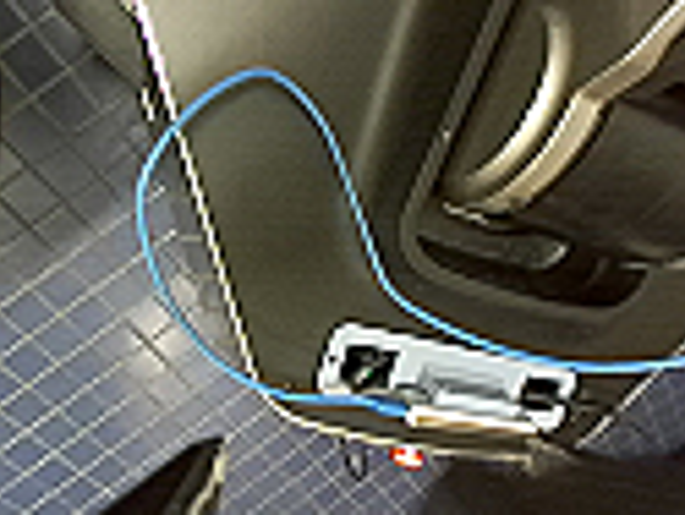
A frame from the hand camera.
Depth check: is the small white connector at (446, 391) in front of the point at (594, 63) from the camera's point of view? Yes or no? no
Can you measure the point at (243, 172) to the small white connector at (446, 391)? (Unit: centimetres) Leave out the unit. 20.4
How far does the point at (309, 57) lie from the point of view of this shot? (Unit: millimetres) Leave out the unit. 287
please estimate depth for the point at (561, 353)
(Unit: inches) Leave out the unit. 16.2
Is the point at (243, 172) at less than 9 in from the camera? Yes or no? no
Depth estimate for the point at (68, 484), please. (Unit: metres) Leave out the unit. 0.687
